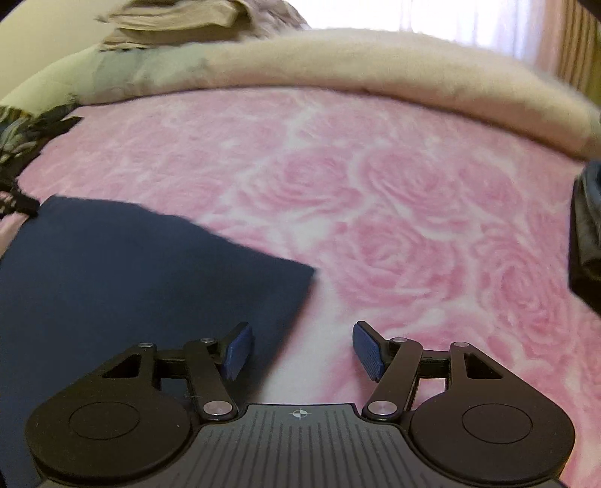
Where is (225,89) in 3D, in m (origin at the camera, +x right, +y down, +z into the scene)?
(-0.152, -0.372, 0.518)

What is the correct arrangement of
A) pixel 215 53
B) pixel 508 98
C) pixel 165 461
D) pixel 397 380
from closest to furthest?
pixel 165 461 < pixel 397 380 < pixel 508 98 < pixel 215 53

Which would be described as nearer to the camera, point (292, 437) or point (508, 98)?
point (292, 437)

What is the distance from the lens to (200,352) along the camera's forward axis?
0.086m

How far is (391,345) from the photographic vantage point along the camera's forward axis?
9.7cm

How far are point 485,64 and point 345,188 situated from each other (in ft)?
1.368

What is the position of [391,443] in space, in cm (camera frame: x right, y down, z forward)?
(1.9, 3.6, 4.4)

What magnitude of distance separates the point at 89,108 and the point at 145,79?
31.4cm

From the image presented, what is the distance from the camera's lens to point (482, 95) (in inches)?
13.28

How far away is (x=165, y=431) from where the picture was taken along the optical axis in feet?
0.147

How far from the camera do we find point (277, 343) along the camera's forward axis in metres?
0.162

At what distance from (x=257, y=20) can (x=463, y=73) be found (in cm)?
58.1

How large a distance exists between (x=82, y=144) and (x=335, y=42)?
0.582 meters

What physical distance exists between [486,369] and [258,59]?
2.022 ft

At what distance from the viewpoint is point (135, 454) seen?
3.7 cm

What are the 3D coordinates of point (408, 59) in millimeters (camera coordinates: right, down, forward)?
(198, -348, 368)

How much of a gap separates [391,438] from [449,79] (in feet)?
1.706

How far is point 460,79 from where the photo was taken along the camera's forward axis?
13.44 inches

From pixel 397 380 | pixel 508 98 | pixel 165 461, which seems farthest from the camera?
pixel 508 98

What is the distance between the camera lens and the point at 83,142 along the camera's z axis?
0.466 metres

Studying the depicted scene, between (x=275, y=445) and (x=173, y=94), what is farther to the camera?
(x=173, y=94)

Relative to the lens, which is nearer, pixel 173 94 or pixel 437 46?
pixel 437 46

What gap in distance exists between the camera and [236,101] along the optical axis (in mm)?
460
